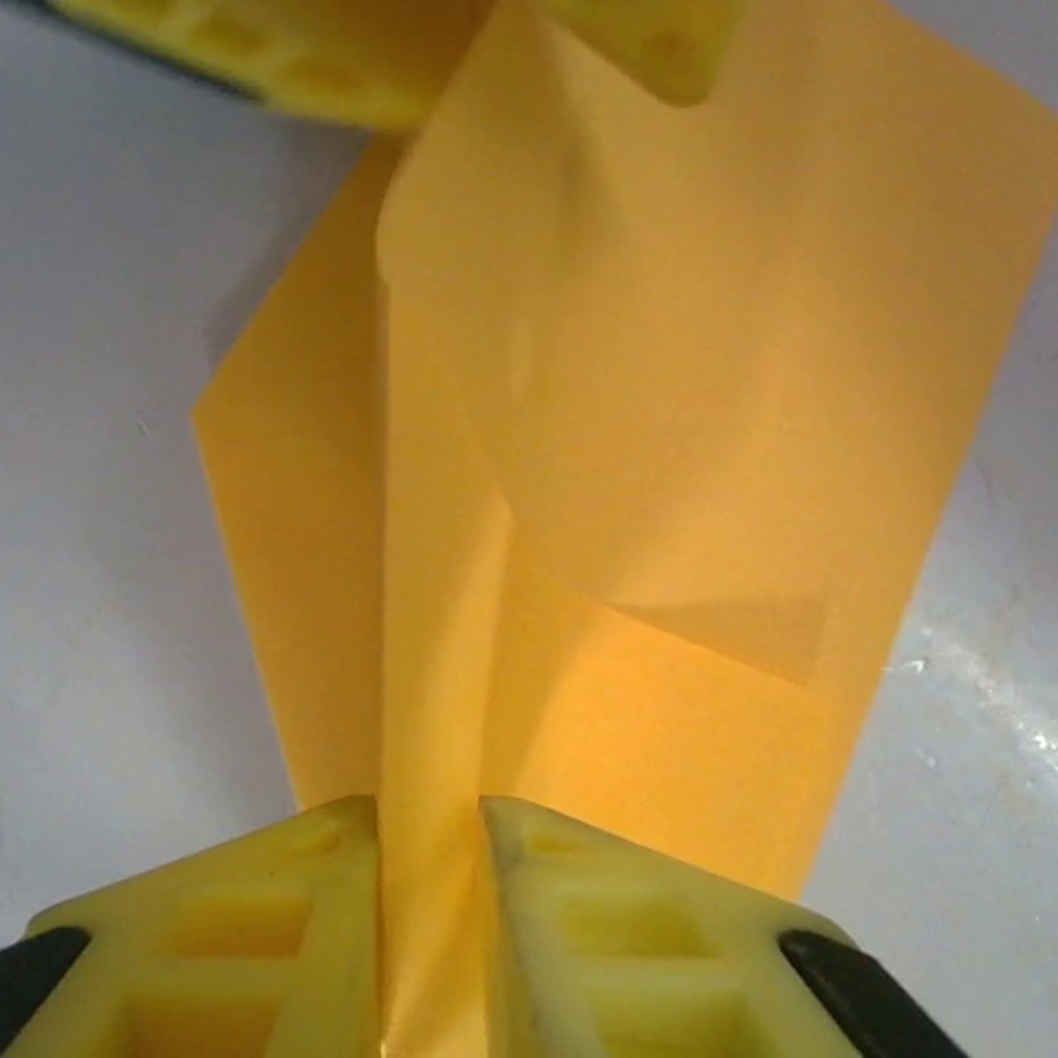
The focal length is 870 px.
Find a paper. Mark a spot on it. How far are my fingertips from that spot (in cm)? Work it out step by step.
Where the fingertips would meet: at (435, 838), depth ≈ 9.4 cm
Paper: at (688, 347), depth ≈ 12.3 cm
Forward = object depth − fingertip depth = 12.3 − 9.4 = 2.9 cm
Right of the fingertips ≈ 3.6 cm
Down from the fingertips ≈ -6.0 cm
Straight-line distance = √(forward² + right² + down²) = √(2.9² + 3.6² + (-6.0)²) = 7.6 cm
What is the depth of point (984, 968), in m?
0.102
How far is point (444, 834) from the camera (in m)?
0.095
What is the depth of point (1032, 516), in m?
0.117
